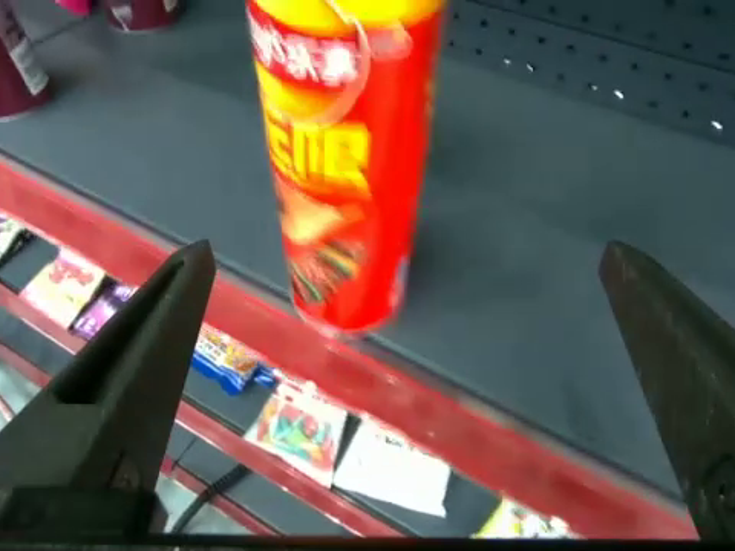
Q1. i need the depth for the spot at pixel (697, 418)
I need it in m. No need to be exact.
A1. Estimated at 0.09 m.

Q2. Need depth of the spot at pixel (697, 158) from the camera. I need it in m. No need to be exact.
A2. That's 0.38 m.

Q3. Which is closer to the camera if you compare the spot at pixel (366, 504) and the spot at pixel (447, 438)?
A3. The spot at pixel (447, 438) is nearer the lens.

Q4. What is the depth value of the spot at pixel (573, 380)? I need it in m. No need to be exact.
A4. Roughly 0.26 m from the viewpoint.

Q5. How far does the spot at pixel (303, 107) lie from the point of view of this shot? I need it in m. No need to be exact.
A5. It's 0.15 m away.

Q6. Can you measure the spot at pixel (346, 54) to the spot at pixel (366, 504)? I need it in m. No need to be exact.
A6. That's roughly 0.59 m.

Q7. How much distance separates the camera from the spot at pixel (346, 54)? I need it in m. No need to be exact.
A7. About 0.13 m from the camera.

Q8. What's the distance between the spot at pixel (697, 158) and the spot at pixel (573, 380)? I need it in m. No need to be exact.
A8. It's about 0.24 m.

